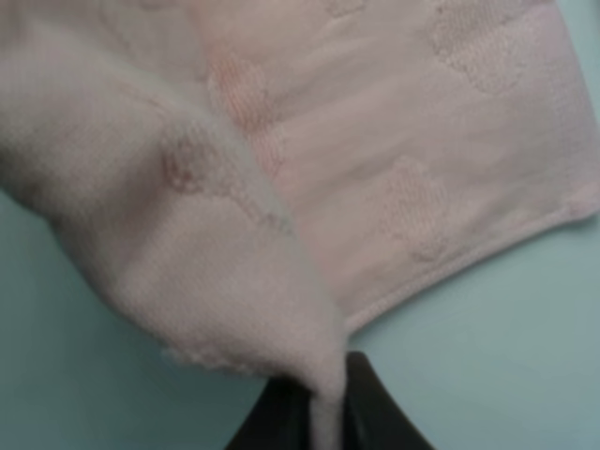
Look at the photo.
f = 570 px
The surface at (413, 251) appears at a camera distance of 20.0 centimetres.
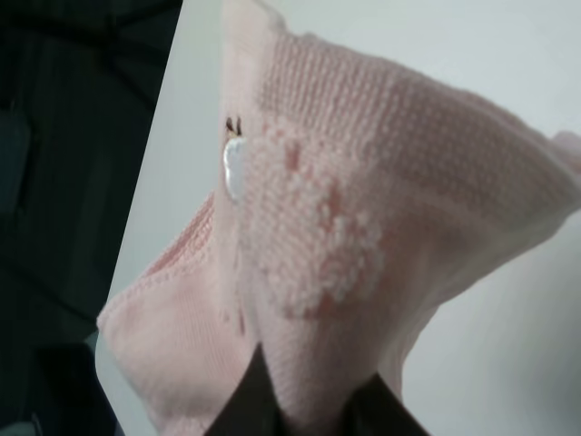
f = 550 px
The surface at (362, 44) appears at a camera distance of 29.8 centimetres.
